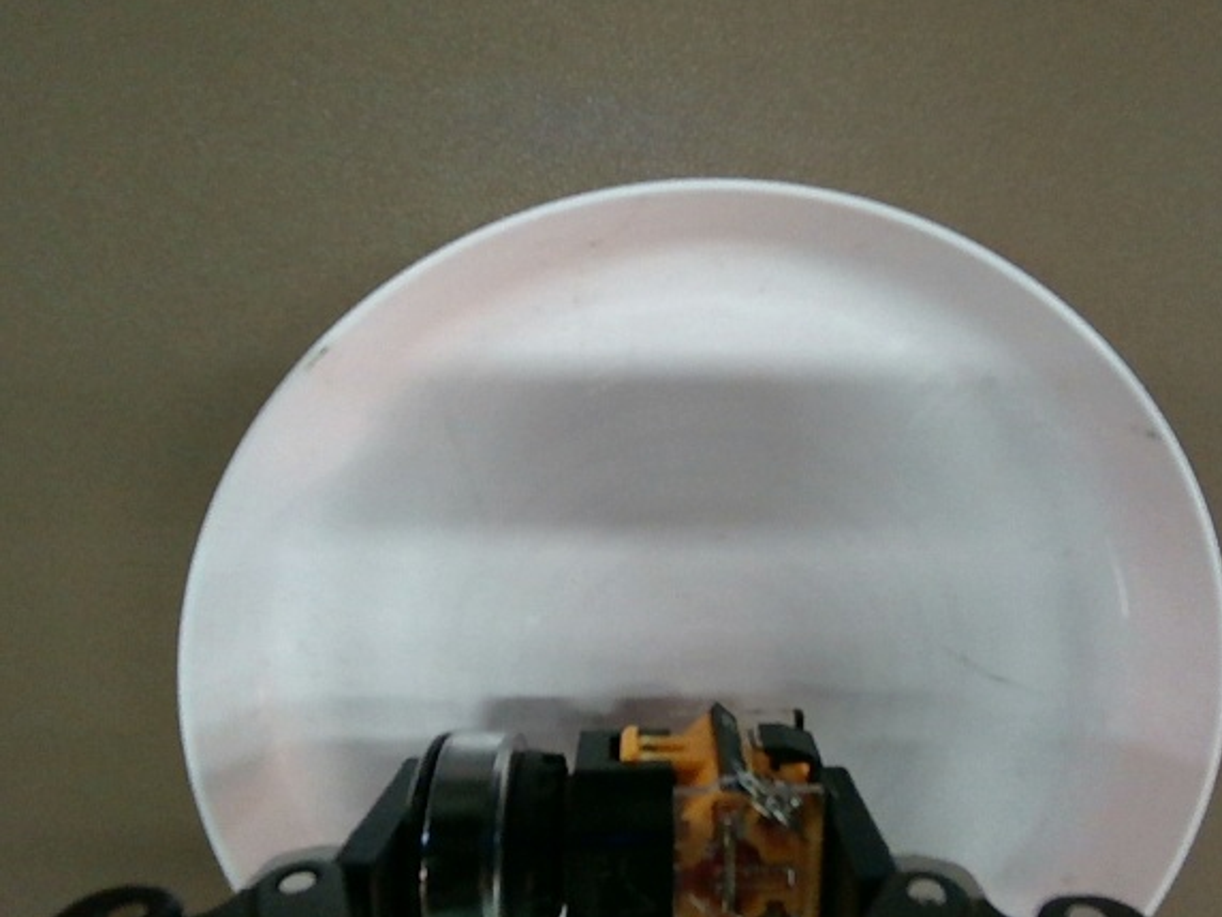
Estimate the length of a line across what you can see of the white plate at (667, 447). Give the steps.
Physical span ≈ 16.5 cm
Opposite edges: (208, 519), (1217, 563)
Apparent span = √((1217 − 208)² + (563 − 519)²) = 1010 px
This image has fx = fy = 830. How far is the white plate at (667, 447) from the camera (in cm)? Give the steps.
Depth = focal length × physical span / apparent span = 830 × 16.5 / 1010 = 13.6 cm
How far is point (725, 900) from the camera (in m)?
0.125
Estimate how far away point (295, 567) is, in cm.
14.2
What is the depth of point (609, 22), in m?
0.133
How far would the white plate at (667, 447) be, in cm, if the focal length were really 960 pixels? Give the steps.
Depth = focal length × physical span / apparent span = 960 × 16.5 / 1010 = 15.7 cm
